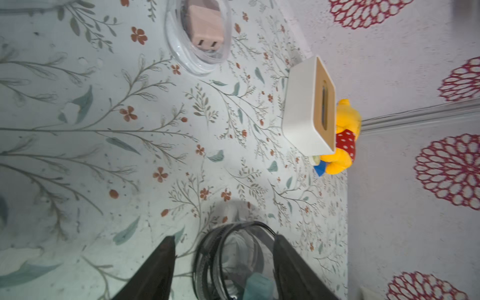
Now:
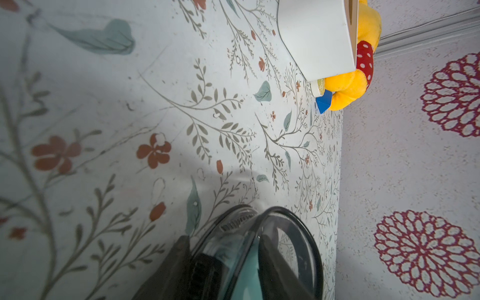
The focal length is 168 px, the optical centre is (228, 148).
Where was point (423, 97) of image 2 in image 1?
[415, 168]
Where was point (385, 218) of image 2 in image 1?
[395, 278]
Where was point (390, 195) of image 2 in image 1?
[397, 255]
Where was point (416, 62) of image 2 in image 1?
[405, 139]
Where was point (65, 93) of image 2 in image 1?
[207, 175]
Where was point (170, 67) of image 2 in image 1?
[233, 163]
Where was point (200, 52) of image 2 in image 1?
[243, 154]
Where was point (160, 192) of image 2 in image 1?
[227, 211]
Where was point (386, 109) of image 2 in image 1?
[385, 174]
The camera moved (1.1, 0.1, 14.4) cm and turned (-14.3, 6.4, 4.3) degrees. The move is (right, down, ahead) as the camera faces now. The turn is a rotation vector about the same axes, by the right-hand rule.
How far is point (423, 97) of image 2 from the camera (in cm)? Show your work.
In image 1: (415, 168)
Lens distortion: small
With the camera's turn undone = (415, 168) rotated by (14.3, -6.4, -4.3) degrees = (379, 114)
Parallax in x = 379 - 423 = -44 px
Pixels from centre = 379 - 228 = 151 px
Depth = (focal length · move right - pixels from centre · move ahead) / parallax = (168 · 1.1 - 151 · 14.4) / (-44) = (184.8 - 2174.4) / (-44) = -1989.6 / (-44) = 45.2 cm
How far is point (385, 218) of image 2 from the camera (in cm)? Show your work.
In image 1: (395, 278)
Lens distortion: small, but non-square pixels can throw off triangulation
Depth ≈ 45.9 cm
